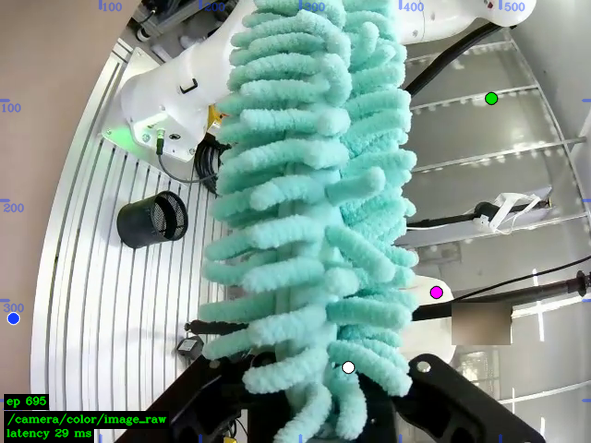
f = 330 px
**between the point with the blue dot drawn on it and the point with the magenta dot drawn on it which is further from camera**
the point with the magenta dot drawn on it

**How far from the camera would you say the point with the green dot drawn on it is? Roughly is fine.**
8 feet

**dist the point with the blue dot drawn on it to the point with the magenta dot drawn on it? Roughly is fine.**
4 feet

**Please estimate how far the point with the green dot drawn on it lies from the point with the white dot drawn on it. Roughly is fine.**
10 feet

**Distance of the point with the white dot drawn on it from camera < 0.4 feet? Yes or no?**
yes

